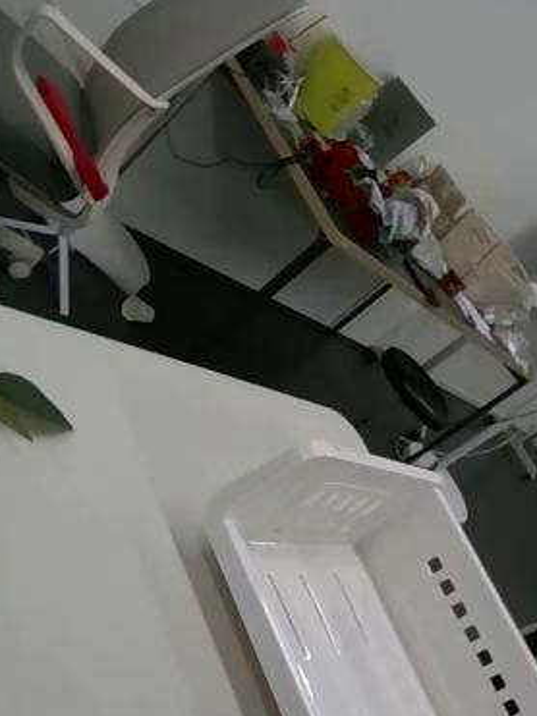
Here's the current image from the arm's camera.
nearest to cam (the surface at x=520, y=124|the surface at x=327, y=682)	the surface at x=327, y=682
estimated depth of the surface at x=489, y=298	2.8 m
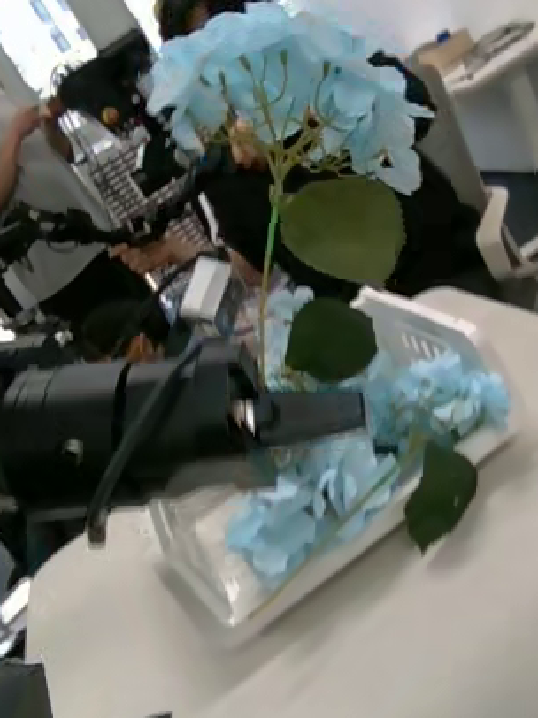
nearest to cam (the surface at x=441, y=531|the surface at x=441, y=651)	the surface at x=441, y=651
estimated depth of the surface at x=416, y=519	0.6 m
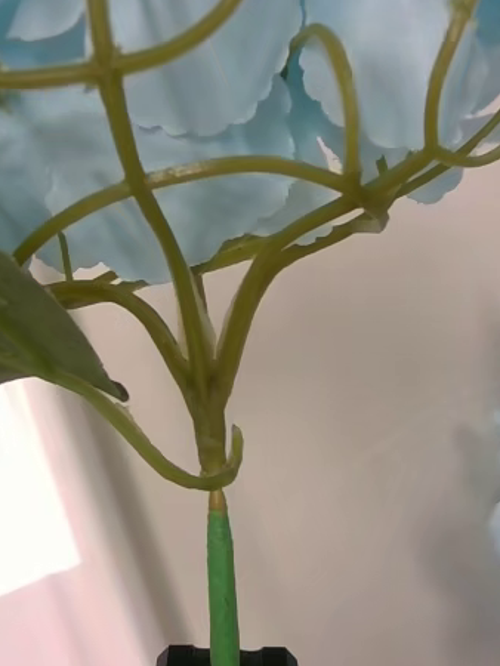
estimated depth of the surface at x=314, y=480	0.3 m
